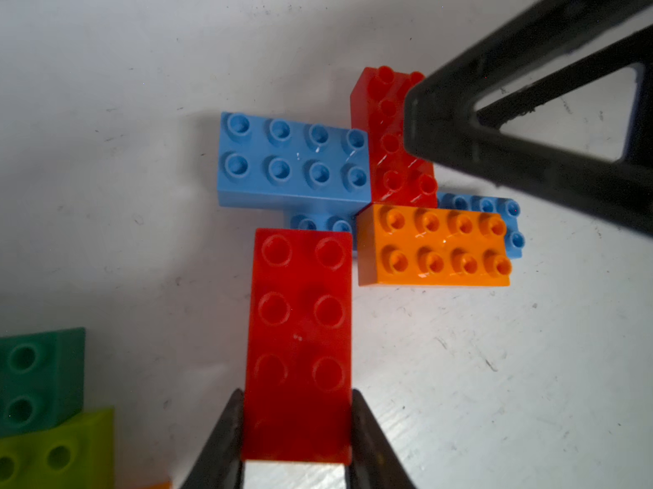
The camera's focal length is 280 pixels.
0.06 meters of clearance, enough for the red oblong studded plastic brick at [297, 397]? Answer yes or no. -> yes
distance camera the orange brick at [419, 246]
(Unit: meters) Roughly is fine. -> Seen from the camera, the orange brick at [419, 246] lies at a depth of 0.12 meters.
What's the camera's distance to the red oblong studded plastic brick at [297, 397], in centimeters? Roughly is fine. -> The range from the camera to the red oblong studded plastic brick at [297, 397] is 8 centimeters.
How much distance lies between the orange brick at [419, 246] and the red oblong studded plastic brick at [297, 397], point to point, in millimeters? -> From the orange brick at [419, 246] to the red oblong studded plastic brick at [297, 397] it is 76 millimeters.
